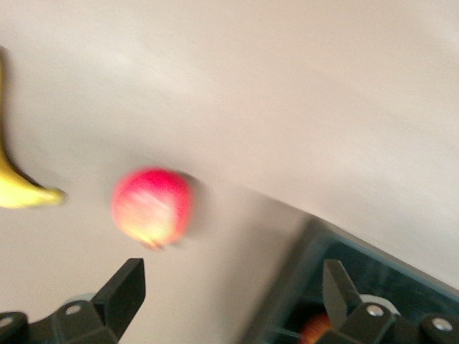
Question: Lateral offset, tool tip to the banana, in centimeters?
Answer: left: 25.4

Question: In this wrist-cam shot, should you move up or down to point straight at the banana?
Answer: up

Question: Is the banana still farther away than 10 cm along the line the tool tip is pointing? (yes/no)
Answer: yes

